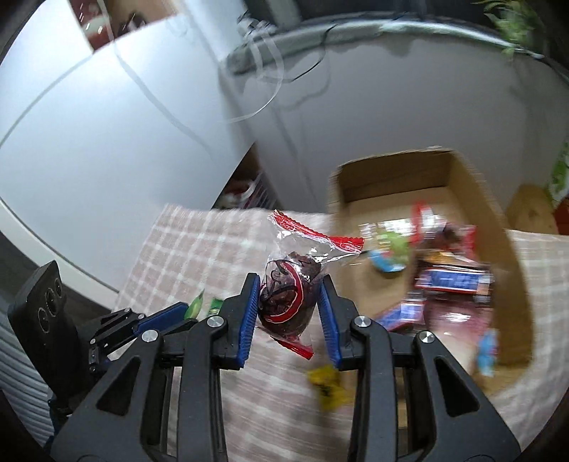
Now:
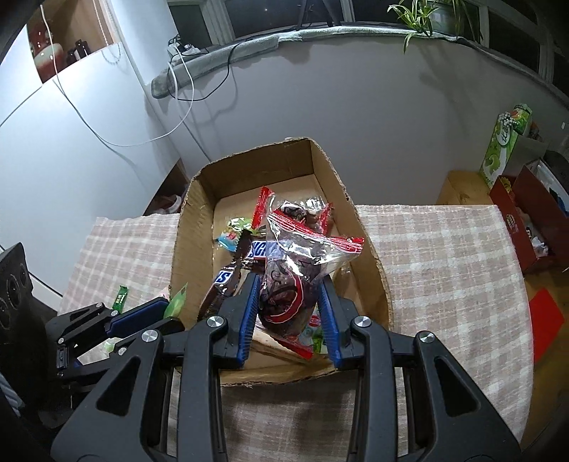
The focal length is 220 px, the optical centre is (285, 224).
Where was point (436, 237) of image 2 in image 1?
[539, 265]
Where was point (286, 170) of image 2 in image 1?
[422, 179]
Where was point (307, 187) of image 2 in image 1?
[445, 201]
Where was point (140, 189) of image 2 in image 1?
[213, 173]
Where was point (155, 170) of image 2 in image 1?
[229, 153]
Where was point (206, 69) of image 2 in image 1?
[293, 49]
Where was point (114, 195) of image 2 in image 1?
[184, 179]
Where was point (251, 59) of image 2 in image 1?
[347, 44]
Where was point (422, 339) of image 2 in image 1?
on the gripper
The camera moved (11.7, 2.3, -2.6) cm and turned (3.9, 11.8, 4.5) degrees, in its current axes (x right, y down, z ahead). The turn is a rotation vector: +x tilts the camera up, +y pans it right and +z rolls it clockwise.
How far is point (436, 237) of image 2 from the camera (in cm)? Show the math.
Same point in image 1: (539, 265)
Lens distortion: too large to triangulate
Depth ≈ 20.6 cm
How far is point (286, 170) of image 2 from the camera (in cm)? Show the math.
Same point in image 1: (422, 179)
Lens distortion: too large to triangulate
Depth ≈ 29.7 cm
